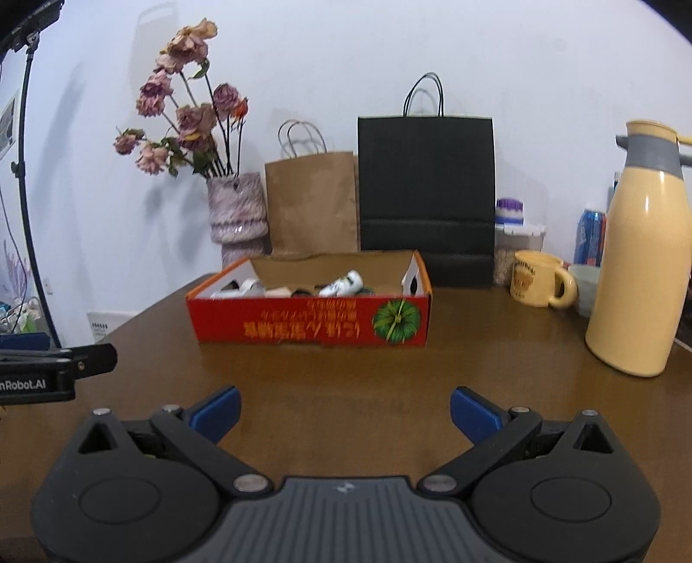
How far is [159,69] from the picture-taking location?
415 millimetres

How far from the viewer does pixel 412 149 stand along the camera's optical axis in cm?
52.1

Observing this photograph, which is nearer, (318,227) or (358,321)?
(358,321)

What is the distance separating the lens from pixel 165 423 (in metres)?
0.075

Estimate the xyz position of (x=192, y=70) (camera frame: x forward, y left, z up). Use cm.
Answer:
(60.3, 41.3, 64.6)

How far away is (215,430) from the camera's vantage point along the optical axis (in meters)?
0.104

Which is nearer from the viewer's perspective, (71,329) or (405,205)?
(405,205)

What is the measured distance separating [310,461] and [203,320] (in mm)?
273

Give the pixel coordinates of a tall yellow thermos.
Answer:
[639,259]

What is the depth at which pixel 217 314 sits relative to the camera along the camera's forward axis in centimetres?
41.2

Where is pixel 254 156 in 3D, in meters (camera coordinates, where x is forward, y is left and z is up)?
(0.686, 0.222, 0.376)

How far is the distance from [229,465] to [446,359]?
1.112 ft

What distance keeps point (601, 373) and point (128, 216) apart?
1.209 m

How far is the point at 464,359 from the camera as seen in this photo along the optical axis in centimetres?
36.6

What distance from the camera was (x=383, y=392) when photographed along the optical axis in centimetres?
32.0

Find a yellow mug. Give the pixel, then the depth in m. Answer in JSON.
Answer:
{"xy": [540, 279], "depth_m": 0.473}

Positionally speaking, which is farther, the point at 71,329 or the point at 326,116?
the point at 71,329

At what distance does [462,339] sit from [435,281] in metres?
0.213

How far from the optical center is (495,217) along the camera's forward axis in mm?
529
